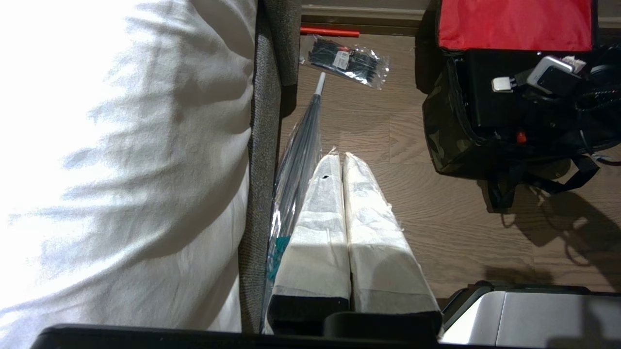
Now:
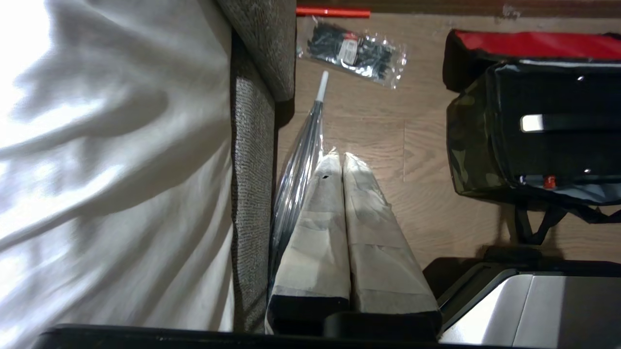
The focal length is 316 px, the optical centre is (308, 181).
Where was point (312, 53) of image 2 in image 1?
[312, 60]
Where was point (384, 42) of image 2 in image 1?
[371, 54]
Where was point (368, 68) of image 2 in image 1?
[358, 73]
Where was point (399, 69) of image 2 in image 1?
[383, 74]
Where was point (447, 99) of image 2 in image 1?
[422, 98]
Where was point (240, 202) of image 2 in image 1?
[256, 120]
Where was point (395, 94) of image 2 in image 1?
[381, 93]
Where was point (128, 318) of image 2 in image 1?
[198, 85]
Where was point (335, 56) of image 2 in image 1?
[331, 63]
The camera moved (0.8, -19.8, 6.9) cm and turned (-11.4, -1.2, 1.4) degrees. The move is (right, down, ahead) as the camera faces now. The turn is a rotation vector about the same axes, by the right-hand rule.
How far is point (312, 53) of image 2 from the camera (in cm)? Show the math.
In image 1: (312, 60)
Lens distortion: small
Without the rotation = (312, 60) rotated by (11.4, 1.2, -1.4) degrees = (315, -19)
Parallax in y = -19 - 53 = -72 px
Pixels from centre = -19 - 181 = -200 px
Depth = (focal length * move down - pixels from centre * move ahead) / parallax = (316 * (-19.8) - (-200) * 6.9) / (-72) = (-6256.8 - (-1380)) / (-72) = -4876.8 / (-72) = 67.7 cm
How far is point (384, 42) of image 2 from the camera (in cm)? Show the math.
In image 1: (371, 54)
Lens distortion: small
Without the rotation = (371, 54) rotated by (11.4, 1.2, -1.4) degrees = (381, -29)
Parallax in y = -29 - 42 = -71 px
Pixels from centre = -29 - 181 = -210 px
Depth = (focal length * move down - pixels from centre * move ahead) / parallax = (316 * (-19.8) - (-210) * 6.9) / (-71) = (-6256.8 - (-1449)) / (-71) = -4807.8 / (-71) = 67.7 cm
